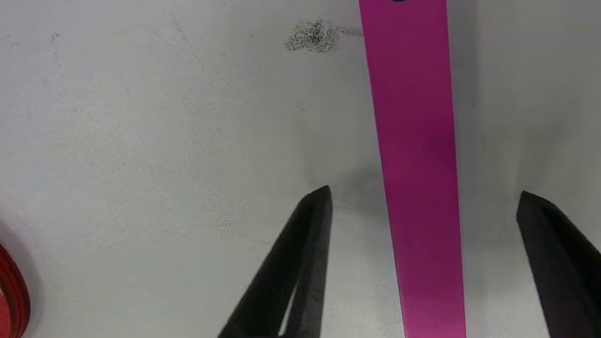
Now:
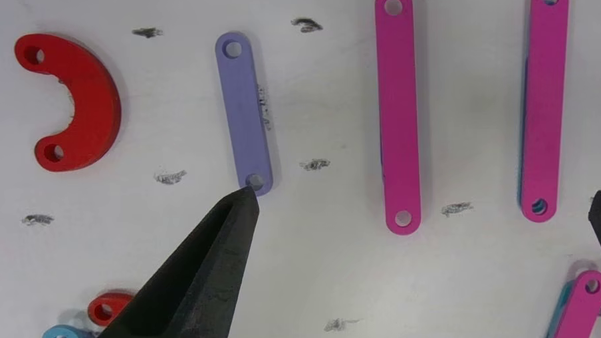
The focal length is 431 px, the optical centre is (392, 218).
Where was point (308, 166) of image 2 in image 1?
out of view
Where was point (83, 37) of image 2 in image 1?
out of view
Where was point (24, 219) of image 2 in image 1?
out of view
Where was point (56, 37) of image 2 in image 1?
out of view
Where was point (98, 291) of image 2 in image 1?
out of view
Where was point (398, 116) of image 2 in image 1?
out of view
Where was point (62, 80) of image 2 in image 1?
out of view
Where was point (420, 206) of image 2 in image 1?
out of view
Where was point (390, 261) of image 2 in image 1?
out of view
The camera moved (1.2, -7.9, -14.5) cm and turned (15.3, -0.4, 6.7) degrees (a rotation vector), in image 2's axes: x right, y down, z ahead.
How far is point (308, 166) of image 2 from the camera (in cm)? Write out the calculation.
Match in image 1: out of view, so can't triangulate
Depth: about 24.7 cm
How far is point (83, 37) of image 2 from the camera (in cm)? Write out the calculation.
Match in image 1: out of view, so can't triangulate
Depth: about 23.1 cm
